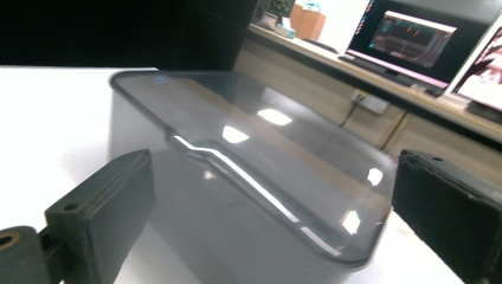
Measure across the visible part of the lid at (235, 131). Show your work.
True size ~ 22.5 cm
Endpoints: (139, 72), (383, 222)
Size in pixels = sqrt((383 - 139)**2 + (222 - 72)**2) = 286 px
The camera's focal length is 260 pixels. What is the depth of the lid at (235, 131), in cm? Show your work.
Distance from the camera = focal length * true size / size in pixels = 260 * 22.5 / 286 = 20.5 cm
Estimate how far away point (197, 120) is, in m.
0.19
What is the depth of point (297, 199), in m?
0.14
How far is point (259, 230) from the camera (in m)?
0.14
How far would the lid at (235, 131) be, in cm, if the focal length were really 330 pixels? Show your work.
Distance from the camera = focal length * true size / size in pixels = 330 * 22.5 / 286 = 26.0 cm
